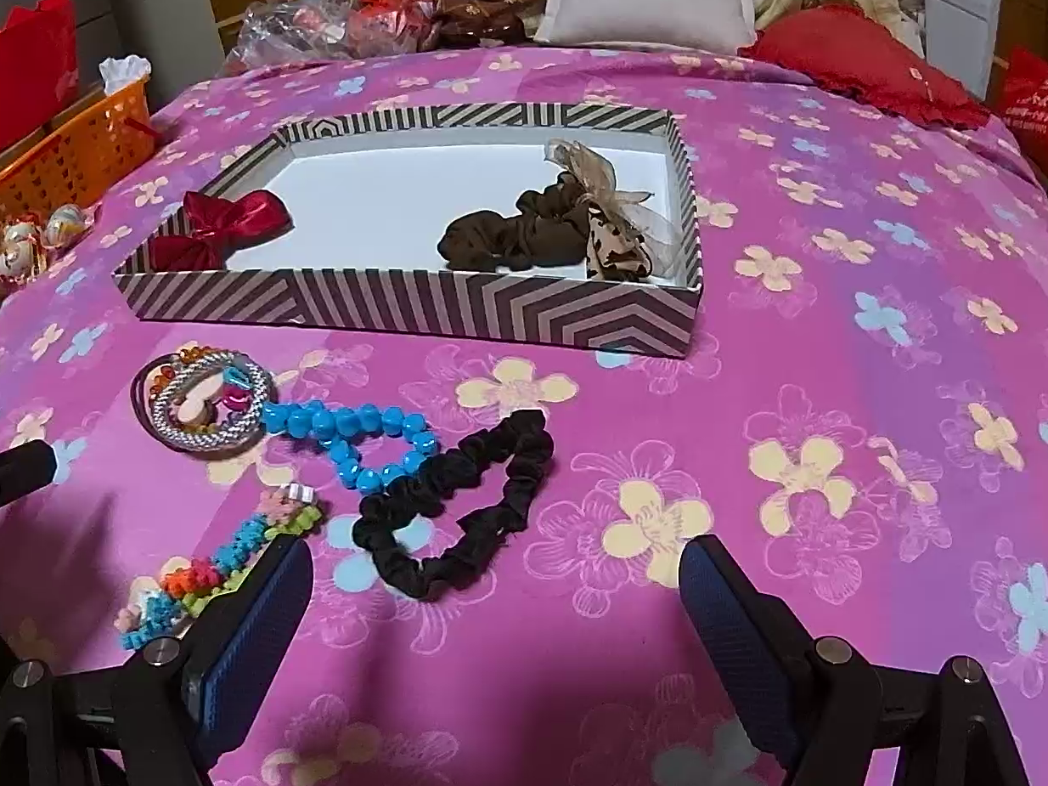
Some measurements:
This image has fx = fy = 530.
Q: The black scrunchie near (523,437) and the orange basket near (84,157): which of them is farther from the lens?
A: The orange basket is further.
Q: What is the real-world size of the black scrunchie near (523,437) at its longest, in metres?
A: I make the black scrunchie near (523,437) about 0.065 m.
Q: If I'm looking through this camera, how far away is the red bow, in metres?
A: Somewhere near 0.308 m.
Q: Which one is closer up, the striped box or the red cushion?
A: Should be the striped box.
